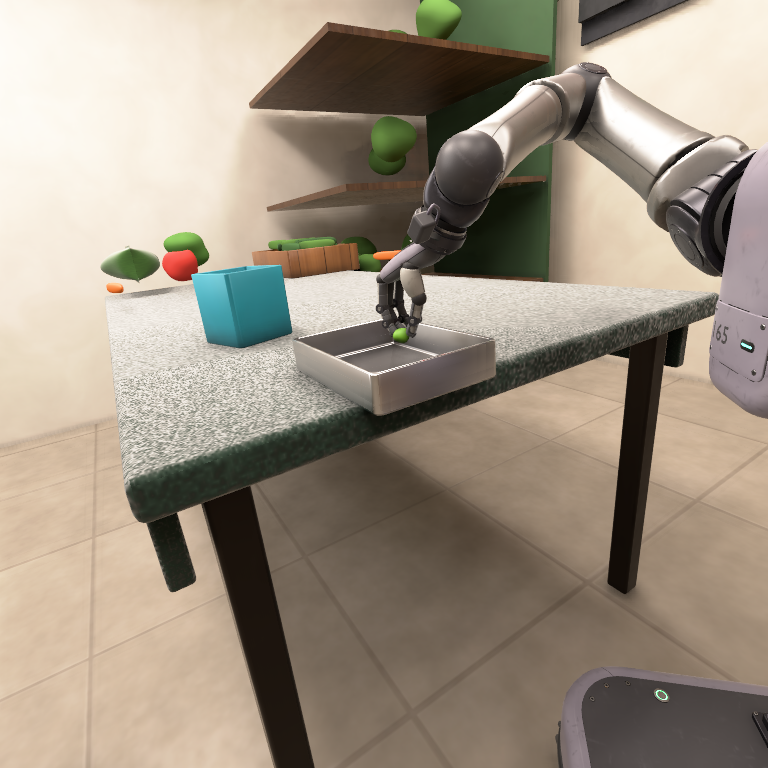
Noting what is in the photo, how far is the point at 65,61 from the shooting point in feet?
7.426

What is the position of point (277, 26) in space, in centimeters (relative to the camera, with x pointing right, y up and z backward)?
(-66.5, 223.3, -273.4)

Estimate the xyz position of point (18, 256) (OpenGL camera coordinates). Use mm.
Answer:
(-1960, 684, -2348)

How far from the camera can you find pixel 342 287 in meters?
1.584

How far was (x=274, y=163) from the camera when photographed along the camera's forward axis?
114.80 inches

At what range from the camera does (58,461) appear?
2.270m

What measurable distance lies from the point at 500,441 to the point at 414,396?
1.642 meters

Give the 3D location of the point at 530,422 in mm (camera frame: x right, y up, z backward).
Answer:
(730, -192, -2182)

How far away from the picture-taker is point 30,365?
248.6cm

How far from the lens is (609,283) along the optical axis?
275.9 centimetres

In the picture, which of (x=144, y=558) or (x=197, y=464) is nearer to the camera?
(x=197, y=464)

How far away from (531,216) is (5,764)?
3162 mm

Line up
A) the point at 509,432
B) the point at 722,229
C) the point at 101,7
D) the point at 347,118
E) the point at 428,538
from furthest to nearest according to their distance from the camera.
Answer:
1. the point at 347,118
2. the point at 101,7
3. the point at 509,432
4. the point at 428,538
5. the point at 722,229

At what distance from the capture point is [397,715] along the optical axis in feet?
3.067

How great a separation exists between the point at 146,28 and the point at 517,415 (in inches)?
114.60

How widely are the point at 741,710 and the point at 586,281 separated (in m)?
2.639

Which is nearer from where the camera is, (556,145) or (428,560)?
(428,560)

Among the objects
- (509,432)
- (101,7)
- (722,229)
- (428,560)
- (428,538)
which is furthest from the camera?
(101,7)

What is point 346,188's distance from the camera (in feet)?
6.489

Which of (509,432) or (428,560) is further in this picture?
(509,432)

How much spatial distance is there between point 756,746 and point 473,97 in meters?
3.366

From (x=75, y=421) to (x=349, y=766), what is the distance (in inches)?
102.96

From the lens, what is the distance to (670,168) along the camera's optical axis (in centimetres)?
47.9
